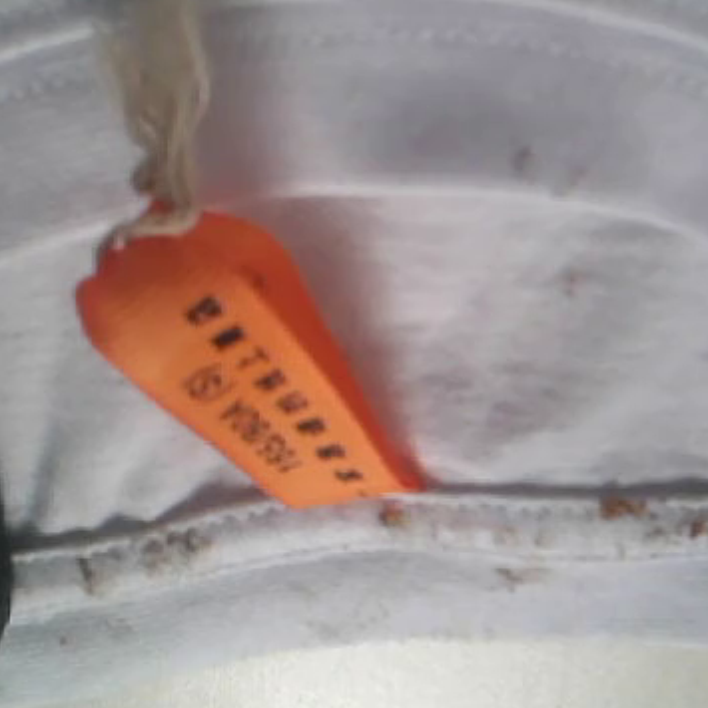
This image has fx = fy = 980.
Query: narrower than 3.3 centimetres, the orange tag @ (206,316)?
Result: Yes
